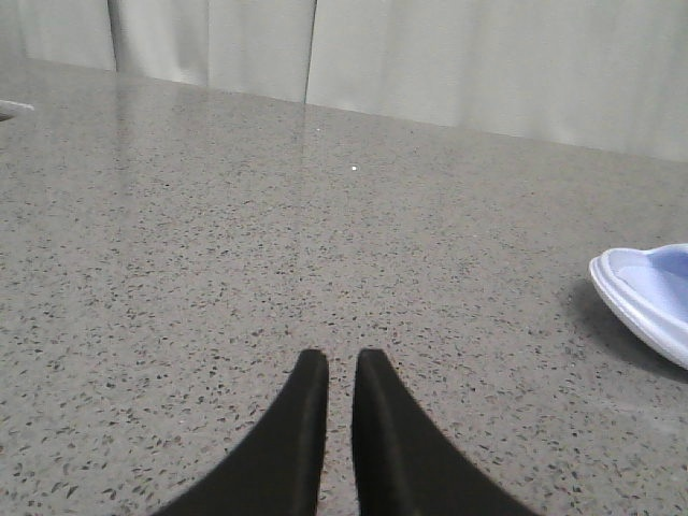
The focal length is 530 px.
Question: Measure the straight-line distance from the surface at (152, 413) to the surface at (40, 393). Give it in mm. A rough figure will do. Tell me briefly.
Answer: The 3D distance between the surface at (152, 413) and the surface at (40, 393) comes to 42 mm.

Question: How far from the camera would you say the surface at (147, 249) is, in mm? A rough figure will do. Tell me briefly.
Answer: The camera sees the surface at (147, 249) at a depth of 293 mm.

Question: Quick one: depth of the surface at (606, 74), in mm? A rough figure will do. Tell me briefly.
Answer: The z-distance from the camera to the surface at (606, 74) is 567 mm.

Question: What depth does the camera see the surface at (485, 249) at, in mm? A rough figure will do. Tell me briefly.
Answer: From the lens, the surface at (485, 249) is about 343 mm away.

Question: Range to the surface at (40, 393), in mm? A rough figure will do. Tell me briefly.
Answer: The surface at (40, 393) is at a depth of 195 mm.

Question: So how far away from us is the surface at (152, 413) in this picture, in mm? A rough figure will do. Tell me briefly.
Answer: The distance from the camera to the surface at (152, 413) is 193 mm.

